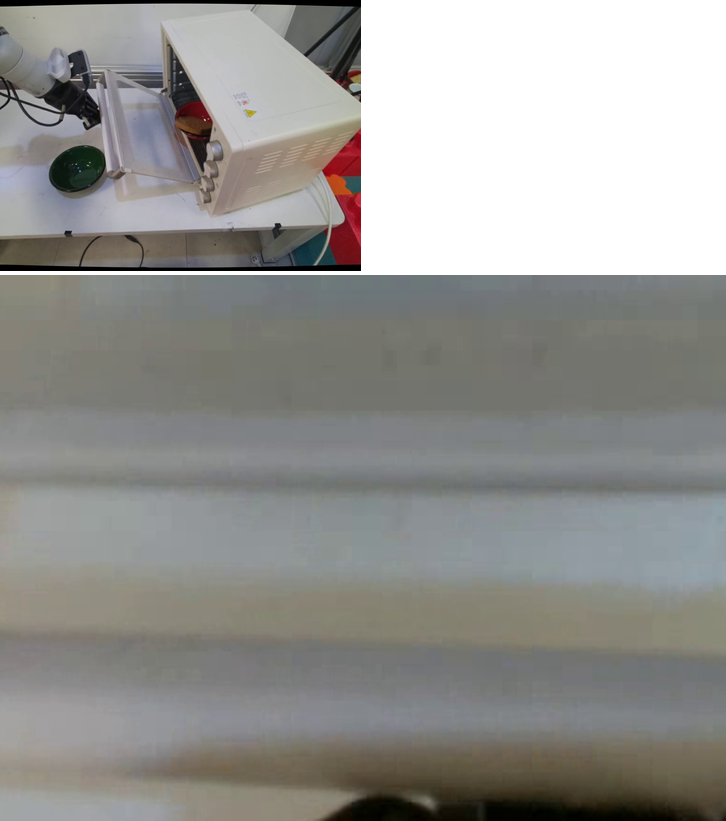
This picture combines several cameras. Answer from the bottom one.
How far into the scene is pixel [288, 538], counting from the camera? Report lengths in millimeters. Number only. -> 338
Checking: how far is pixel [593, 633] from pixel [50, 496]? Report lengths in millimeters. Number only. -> 171
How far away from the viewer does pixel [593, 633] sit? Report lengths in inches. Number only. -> 12.6
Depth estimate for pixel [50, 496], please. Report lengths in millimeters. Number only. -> 355
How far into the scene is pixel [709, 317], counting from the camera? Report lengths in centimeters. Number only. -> 32.7
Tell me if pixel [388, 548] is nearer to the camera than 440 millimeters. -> yes
